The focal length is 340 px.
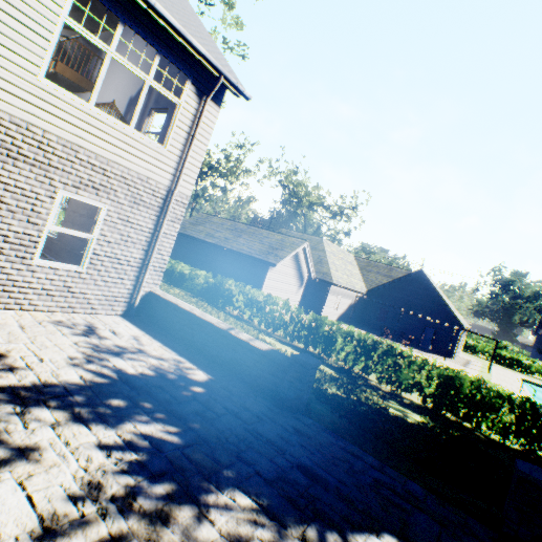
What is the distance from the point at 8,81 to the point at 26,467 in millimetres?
6058

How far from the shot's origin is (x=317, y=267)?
3208 cm

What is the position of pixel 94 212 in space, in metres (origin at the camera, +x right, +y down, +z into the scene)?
(-6.03, -2.05, 11.65)

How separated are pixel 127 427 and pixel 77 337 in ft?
9.86

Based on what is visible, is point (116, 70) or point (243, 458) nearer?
point (243, 458)

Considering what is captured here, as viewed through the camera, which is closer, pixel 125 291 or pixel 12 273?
pixel 12 273

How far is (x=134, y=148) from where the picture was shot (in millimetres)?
7752

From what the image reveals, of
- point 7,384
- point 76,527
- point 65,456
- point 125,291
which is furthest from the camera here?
point 125,291

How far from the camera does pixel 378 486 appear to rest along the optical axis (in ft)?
15.9

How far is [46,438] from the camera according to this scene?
3747mm

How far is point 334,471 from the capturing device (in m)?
4.88

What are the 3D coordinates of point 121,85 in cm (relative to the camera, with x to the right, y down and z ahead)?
(-554, -690, 1224)

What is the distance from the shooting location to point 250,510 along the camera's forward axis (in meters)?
3.66

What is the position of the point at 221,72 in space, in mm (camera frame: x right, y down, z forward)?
(-1274, -5173, 8482)

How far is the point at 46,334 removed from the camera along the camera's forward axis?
20.6 ft

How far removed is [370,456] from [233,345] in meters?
3.34

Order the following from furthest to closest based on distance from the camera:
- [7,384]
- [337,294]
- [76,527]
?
[337,294] → [7,384] → [76,527]

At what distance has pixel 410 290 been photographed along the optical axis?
3575 cm

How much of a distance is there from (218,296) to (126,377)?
13.7 meters

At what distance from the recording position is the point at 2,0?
5.37 m

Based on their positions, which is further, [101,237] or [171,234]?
[171,234]

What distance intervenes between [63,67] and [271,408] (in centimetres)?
1421

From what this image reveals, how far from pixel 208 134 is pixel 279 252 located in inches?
546
